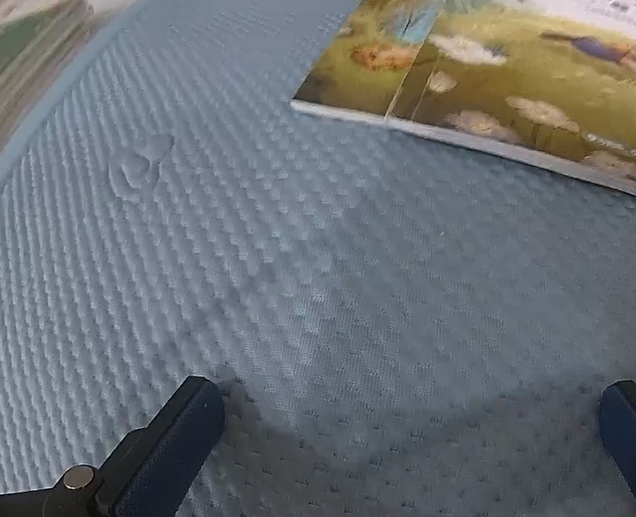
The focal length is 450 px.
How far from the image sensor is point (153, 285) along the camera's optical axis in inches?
5.14

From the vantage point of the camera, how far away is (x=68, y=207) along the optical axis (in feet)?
0.51

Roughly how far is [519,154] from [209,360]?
110 millimetres

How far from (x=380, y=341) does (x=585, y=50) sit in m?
0.15

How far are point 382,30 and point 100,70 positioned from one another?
0.498 ft

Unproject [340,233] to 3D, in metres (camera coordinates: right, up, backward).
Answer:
(0.006, 0.007, -0.127)

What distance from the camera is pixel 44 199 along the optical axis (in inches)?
6.41

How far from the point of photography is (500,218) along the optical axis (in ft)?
0.40

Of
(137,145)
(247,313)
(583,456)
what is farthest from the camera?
(137,145)

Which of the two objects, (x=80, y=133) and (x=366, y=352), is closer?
(x=366, y=352)

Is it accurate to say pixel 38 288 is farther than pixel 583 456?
Yes

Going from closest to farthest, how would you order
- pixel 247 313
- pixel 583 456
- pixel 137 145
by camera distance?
pixel 583 456 → pixel 247 313 → pixel 137 145

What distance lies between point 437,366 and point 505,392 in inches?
0.70

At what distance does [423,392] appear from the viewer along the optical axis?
0.332ft

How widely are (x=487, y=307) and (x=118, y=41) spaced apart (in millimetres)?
244

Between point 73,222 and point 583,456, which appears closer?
point 583,456

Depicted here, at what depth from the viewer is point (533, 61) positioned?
0.15 metres

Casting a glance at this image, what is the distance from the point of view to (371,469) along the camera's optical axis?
3.71 inches

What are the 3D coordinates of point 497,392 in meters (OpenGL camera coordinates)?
(0.042, -0.032, -0.097)

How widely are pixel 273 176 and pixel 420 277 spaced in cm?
5.9

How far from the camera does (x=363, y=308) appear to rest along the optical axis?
115mm

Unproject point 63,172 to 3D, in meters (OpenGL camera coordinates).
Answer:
(-0.112, 0.036, -0.169)

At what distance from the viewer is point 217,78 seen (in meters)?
0.18
